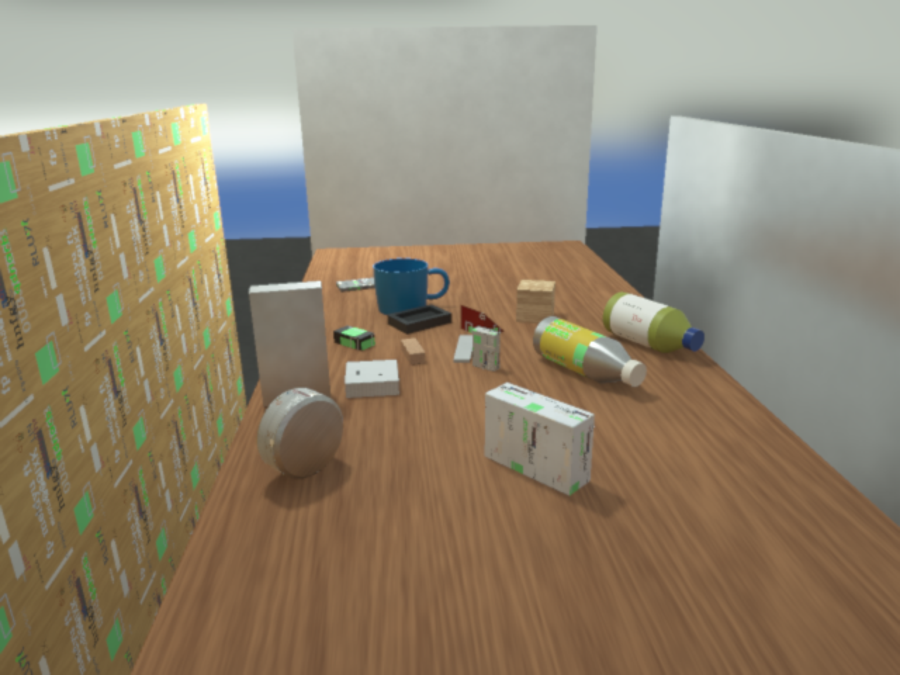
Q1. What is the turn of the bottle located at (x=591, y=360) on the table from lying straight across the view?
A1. 56°

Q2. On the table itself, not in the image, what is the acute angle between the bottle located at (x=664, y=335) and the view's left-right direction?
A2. 57°

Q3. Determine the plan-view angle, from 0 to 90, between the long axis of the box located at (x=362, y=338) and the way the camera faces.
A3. 52°

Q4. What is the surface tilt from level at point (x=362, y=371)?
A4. 1°

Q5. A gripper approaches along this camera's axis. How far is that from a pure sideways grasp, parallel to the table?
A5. 21°

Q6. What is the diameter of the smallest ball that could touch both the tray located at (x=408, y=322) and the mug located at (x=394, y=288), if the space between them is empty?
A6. 0.4 in

